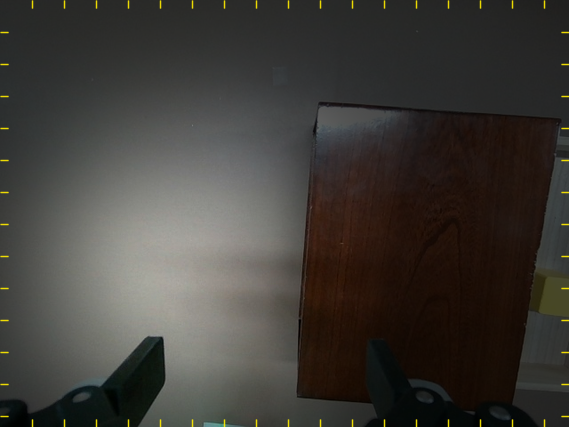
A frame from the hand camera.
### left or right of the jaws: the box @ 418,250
Right

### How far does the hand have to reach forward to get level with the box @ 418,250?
0.218 m

